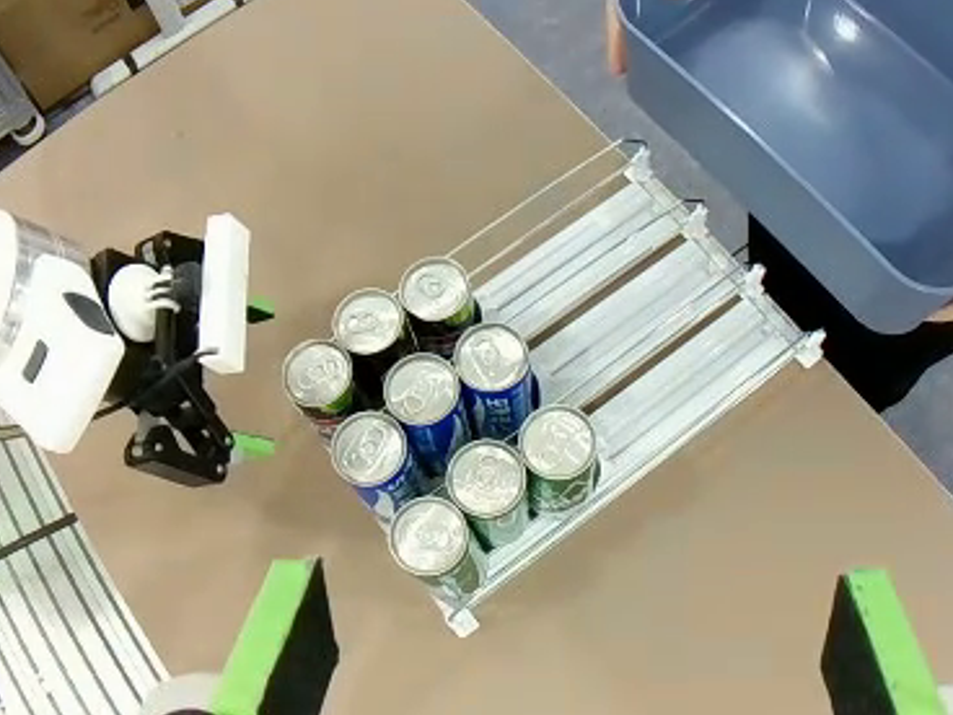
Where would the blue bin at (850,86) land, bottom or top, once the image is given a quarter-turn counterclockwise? top
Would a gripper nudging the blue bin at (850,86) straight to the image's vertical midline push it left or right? left
